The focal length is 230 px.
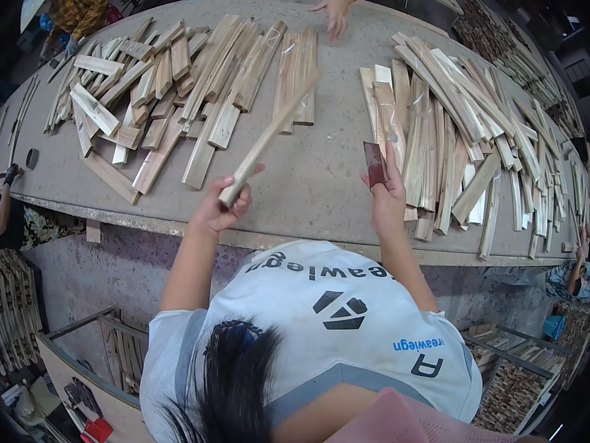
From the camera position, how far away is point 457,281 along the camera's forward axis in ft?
4.633

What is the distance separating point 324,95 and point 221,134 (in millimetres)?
287

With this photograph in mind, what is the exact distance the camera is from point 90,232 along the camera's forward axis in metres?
0.592

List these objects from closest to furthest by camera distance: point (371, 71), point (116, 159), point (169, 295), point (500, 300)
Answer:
point (169, 295)
point (116, 159)
point (371, 71)
point (500, 300)

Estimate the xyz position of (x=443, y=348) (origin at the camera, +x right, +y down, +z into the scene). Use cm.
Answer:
(16.8, 14.3, 18.6)

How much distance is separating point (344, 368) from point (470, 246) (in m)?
0.627

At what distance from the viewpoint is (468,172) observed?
0.508m

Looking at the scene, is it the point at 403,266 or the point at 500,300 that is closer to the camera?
the point at 403,266

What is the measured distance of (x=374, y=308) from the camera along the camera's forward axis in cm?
23.4

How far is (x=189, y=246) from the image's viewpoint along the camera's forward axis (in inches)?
14.37

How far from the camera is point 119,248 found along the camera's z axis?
4.171 feet

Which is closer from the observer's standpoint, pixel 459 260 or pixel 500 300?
pixel 459 260

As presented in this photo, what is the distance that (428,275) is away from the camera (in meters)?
1.377

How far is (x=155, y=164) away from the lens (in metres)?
0.470

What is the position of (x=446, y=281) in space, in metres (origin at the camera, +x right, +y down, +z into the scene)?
(1.149, 0.454, 1.398)

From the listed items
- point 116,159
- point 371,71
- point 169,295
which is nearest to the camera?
point 169,295

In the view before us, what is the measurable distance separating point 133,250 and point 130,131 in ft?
3.928

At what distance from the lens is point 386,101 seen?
1.606 feet

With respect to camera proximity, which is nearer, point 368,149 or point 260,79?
point 368,149

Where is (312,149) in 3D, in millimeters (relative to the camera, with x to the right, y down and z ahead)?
(42, -172, 522)

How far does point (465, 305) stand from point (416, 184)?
176.5cm

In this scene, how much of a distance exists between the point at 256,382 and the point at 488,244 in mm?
755

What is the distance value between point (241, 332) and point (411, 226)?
1.618 ft
